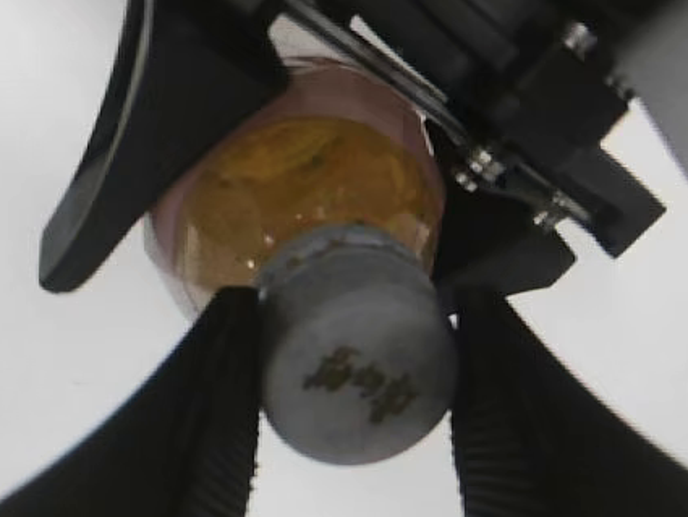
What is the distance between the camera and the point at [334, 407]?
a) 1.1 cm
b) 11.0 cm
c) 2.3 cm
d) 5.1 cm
b
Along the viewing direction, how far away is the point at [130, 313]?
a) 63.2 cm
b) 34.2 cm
b
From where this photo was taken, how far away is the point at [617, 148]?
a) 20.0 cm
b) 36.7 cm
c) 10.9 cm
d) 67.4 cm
b
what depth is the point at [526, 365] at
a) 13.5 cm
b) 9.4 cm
b
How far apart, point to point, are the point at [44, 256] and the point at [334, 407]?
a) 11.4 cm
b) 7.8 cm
b
